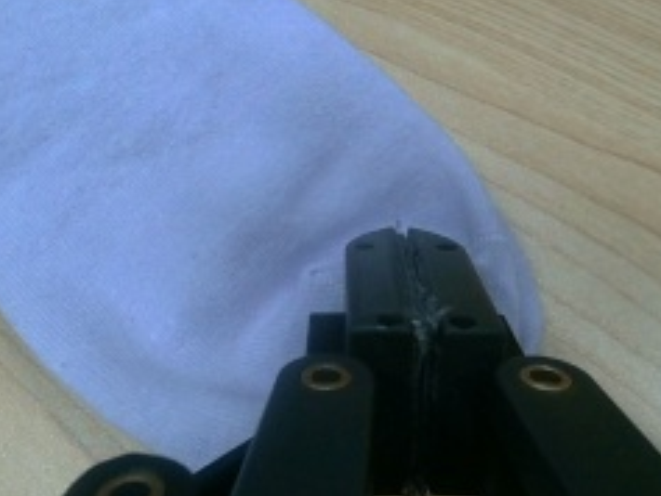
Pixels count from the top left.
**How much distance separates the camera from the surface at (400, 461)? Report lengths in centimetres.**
About 7.7cm.

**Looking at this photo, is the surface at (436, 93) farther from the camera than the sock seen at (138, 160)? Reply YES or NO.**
YES

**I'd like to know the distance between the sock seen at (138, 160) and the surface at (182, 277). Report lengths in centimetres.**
About 2.4cm apart.

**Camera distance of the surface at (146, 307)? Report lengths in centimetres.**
It's roughly 9.6cm from the lens.

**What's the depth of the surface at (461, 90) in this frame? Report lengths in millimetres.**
It's roughly 142mm from the lens.

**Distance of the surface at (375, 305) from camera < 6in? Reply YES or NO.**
YES

